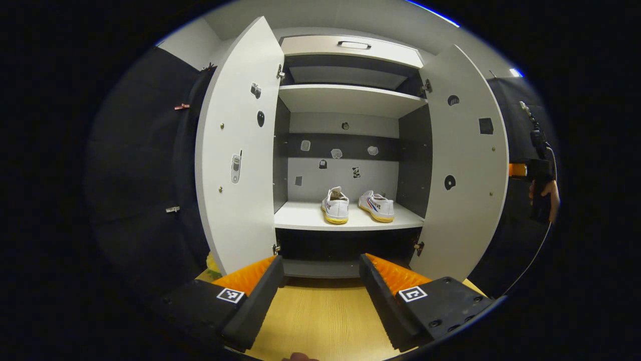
| viewer distance to the spot at (361, 154) | 67.4 centimetres |
| estimated depth of the spot at (262, 80) | 27.1 centimetres |
| the spot at (247, 106) range from camera | 24.0 centimetres |
| camera range to the spot at (347, 205) | 45.2 centimetres |
| true distance the spot at (247, 106) to the spot at (283, 121) | 33.2 centimetres |
| sensor-to-spot at (222, 95) distance | 16.0 centimetres |
| the spot at (313, 158)-the spot at (283, 121) closer to camera | the spot at (283, 121) |
